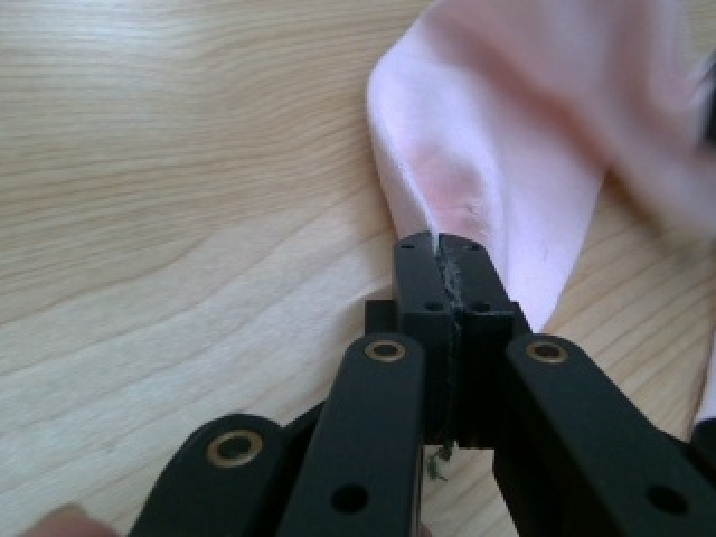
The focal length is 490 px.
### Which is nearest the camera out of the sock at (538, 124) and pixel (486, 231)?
pixel (486, 231)

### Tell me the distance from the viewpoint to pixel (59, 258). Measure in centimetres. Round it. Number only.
9

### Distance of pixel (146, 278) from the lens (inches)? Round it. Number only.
4

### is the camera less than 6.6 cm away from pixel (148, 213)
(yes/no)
No

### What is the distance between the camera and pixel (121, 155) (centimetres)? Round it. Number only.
11

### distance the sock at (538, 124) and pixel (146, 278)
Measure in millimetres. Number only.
119

